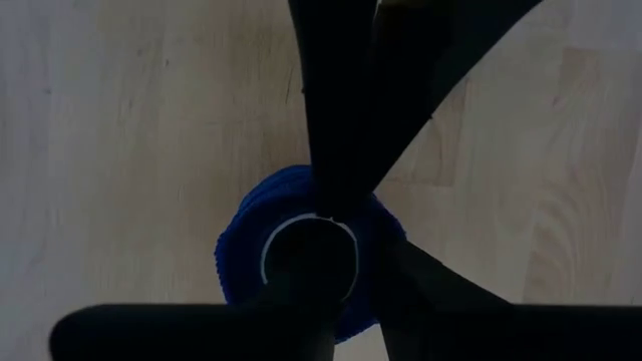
In three-dimensional space, how far apart are the point at (177, 163) and the point at (616, 38)?
(1) 0.205 metres
(2) 0.433 metres
(1) 0.205 metres
How far is the point at (616, 38) from me, looking through this camera?
(1) 0.040 metres
(2) 0.077 metres
(3) 0.147 metres
(3) 0.147 metres
Checking: how far is the point at (61, 48) from the point at (469, 276)?
(1) 0.080 metres
(2) 0.322 metres
(3) 0.202 metres
(4) 0.127 metres
(3) 0.202 metres
Need depth of the point at (61, 48) from the camera.
(1) 0.363 metres
(2) 0.258 metres
(3) 0.130 metres
(4) 0.183 metres
(3) 0.130 metres
Where along the depth axis is the point at (469, 276), counting from the camera?
(1) 0.070 metres
(2) 0.153 metres
(2) 0.153 metres
What's the spatial distance between the point at (66, 262) and the point at (69, 147)?
(1) 0.082 metres
(2) 0.049 metres
(2) 0.049 metres
How far off is the point at (204, 252) from whoever took this picture?
(1) 0.100 metres
(2) 0.142 metres
(2) 0.142 metres
